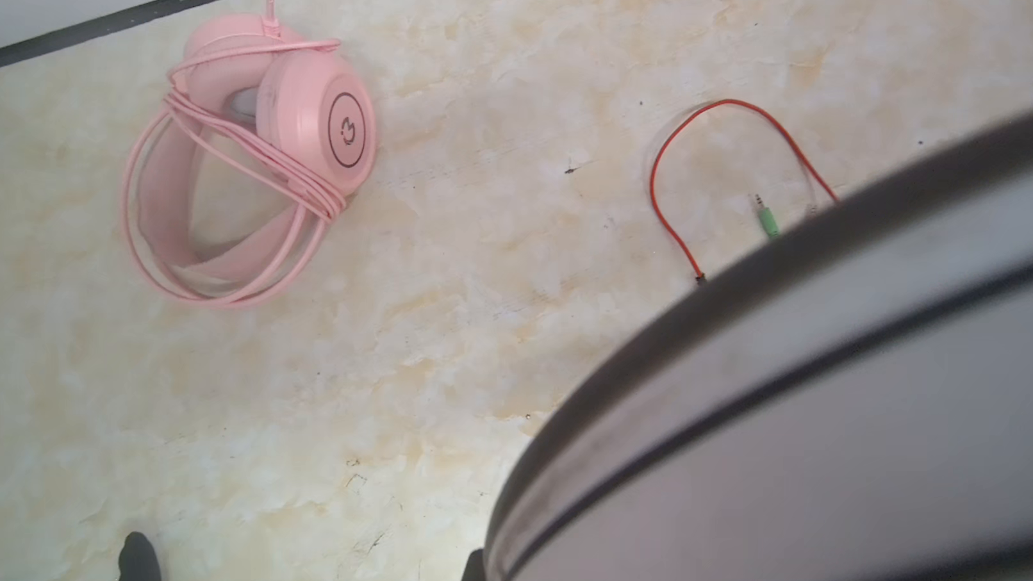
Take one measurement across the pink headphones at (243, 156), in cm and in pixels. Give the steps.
Real size ≈ 24.7 cm
Endpoints: (154, 286), (324, 40)
Apparent size = √((324 - 154)² + (286 - 40)²) = 299 px
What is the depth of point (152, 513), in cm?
33.7
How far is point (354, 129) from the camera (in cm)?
35.1
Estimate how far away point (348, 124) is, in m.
0.342
